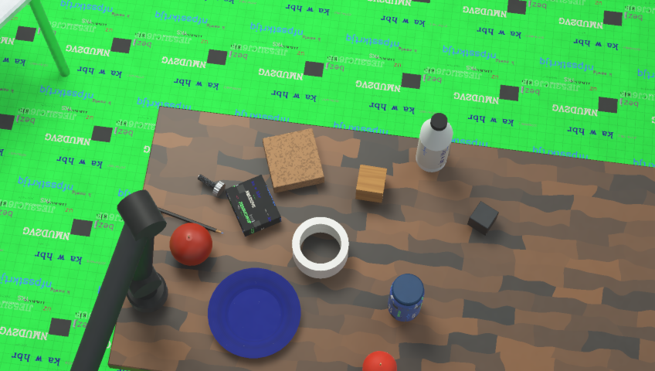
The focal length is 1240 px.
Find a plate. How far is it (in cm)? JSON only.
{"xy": [254, 313], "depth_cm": 224.7}
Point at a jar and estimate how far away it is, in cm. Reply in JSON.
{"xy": [405, 297], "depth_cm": 214.4}
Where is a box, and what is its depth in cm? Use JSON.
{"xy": [293, 160], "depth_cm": 232.7}
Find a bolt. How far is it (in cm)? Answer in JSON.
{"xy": [215, 186], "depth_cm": 230.9}
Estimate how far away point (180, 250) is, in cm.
222.7
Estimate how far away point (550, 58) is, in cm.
341.8
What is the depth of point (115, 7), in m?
3.469
